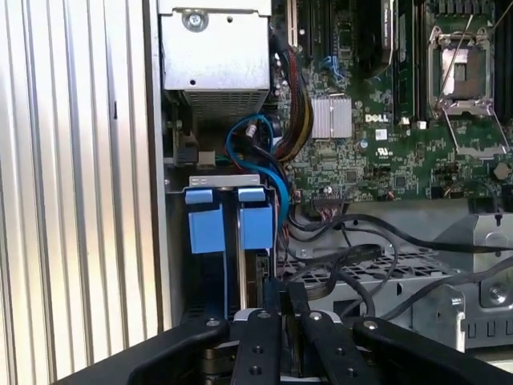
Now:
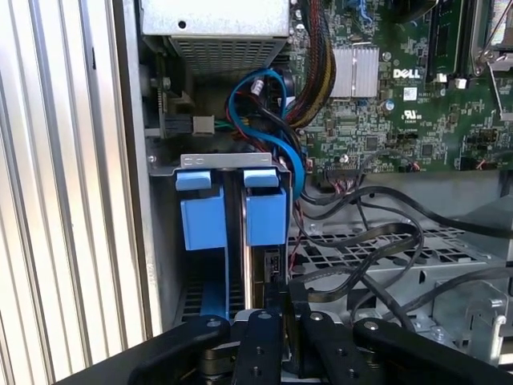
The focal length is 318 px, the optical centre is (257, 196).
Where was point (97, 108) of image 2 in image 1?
[116, 150]
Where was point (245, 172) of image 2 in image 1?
[239, 190]
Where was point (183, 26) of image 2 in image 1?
[193, 83]
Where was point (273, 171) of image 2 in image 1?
[261, 189]
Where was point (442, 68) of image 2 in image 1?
[404, 113]
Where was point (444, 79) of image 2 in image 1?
[407, 122]
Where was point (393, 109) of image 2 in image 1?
[368, 147]
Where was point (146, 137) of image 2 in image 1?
[164, 163]
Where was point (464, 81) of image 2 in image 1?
[424, 123]
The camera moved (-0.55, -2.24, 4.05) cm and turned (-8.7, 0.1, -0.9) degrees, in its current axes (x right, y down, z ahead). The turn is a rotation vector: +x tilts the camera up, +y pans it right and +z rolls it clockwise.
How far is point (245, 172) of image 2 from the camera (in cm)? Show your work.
Match in image 1: (239, 190)
Lens distortion: small
Without the rotation = (239, 190) rotated by (8.7, -0.1, 0.9) degrees = (239, 141)
Disparity in y = 141 − 172 = -31 px
Pixels from centre = 141 − 196 = -55 px
Depth = (focal length × move down − pixels from centre × move ahead) / disparity = (318 × (-2.24) − (-55) × 4.05) / (-31) = (-712.32 − (-222.75)) / (-31) = -489.57 / (-31) = 15.8 cm
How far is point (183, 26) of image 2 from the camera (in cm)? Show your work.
Match in image 1: (193, 83)
Lens distortion: small
Without the rotation = (193, 83) rotated by (8.7, -0.1, 0.9) degrees = (190, 24)
Disparity in x = 190 − 183 = 7 px, too small to triangulate
Estimated depth ≈ 13.1 cm
